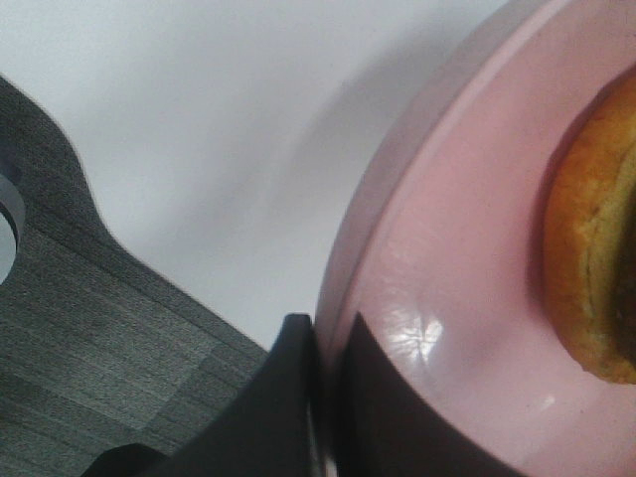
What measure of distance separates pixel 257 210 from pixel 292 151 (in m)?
0.030

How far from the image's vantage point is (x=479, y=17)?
241mm

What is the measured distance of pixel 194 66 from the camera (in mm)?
190

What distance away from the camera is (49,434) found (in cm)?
111.2

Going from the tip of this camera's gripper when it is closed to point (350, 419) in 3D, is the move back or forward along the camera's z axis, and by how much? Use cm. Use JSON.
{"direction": "back", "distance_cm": 3.9}

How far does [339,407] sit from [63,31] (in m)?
0.153

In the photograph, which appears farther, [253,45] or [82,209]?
[82,209]

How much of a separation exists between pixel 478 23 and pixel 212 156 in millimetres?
145

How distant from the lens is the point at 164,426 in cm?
123.0

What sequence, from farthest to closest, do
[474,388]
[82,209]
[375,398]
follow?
[82,209] > [474,388] > [375,398]

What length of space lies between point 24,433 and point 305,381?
1.264 metres

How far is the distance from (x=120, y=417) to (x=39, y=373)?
21.9cm

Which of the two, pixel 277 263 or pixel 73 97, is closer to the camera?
pixel 73 97

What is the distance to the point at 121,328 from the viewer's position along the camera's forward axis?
1104 mm

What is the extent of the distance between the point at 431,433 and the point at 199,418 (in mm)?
1328

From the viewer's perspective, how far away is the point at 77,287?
1.038m

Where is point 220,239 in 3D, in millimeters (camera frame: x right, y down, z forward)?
(-42, 9, 213)

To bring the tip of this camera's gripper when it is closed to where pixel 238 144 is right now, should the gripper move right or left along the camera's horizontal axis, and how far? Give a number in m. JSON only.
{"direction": "left", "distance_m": 0.033}

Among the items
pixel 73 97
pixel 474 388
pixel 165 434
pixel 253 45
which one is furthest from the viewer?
pixel 165 434

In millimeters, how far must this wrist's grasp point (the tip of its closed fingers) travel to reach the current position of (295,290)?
117

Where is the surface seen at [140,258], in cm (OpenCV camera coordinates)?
(-7.2, 1.6, 20.3)

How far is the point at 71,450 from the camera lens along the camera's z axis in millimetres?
1145

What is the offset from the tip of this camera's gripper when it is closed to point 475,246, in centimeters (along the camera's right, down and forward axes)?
(3.9, -2.4, 0.4)

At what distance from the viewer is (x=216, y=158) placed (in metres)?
0.203

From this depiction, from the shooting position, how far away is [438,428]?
0.237 ft

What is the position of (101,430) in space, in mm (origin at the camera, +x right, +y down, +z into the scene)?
(-500, 490, 1160)

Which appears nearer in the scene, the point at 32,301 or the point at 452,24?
the point at 452,24
